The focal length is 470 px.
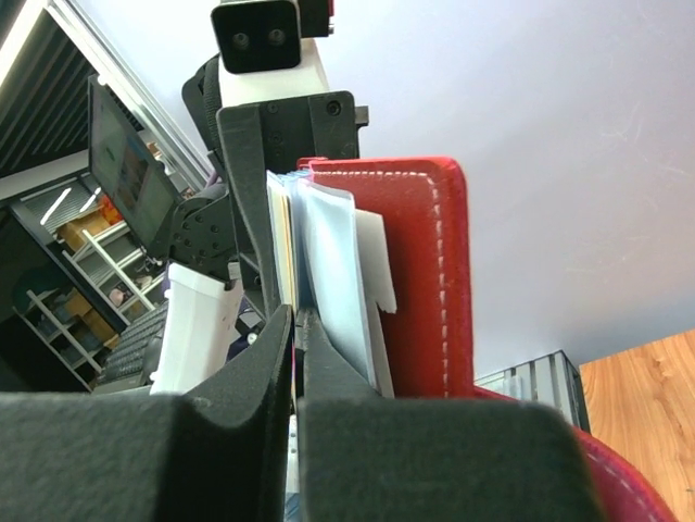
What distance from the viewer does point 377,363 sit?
0.099 metres

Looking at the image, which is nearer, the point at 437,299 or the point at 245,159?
the point at 437,299

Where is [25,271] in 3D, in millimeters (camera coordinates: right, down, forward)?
(-2810, 91, 3873)

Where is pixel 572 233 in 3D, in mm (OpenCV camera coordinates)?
(287, -35, 614)

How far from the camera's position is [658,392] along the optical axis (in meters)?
0.538

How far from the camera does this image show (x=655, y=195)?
56.6 centimetres

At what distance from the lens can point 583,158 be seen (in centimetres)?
57.2

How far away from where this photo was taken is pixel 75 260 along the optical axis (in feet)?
12.869

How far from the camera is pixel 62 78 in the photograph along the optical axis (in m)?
3.379

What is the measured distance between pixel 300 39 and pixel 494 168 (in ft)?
1.406

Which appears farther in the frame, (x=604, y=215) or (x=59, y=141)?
(x=59, y=141)

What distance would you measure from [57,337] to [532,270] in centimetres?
435.7

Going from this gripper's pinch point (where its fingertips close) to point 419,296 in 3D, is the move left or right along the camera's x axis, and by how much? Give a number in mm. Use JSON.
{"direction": "right", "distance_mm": 30}

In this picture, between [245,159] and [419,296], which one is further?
[245,159]

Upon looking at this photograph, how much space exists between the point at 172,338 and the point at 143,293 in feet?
13.342

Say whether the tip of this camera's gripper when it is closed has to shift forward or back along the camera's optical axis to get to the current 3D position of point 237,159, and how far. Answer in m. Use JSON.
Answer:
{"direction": "forward", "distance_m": 0.074}

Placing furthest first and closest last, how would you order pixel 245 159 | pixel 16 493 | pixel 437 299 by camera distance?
pixel 245 159, pixel 437 299, pixel 16 493

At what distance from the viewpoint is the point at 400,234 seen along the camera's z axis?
0.092m

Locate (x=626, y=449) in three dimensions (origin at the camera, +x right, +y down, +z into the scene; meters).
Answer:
(0.290, 0.197, 0.505)

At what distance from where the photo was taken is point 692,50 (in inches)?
19.64

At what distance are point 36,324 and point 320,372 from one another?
464.0 centimetres

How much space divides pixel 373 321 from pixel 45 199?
4.770 metres

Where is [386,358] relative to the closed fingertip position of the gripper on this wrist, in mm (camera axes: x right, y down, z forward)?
(24, 2, -46)

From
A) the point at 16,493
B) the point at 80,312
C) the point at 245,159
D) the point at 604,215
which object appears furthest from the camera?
the point at 80,312

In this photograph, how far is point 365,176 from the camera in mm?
101

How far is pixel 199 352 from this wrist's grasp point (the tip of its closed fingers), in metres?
0.259

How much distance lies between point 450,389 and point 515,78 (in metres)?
0.551
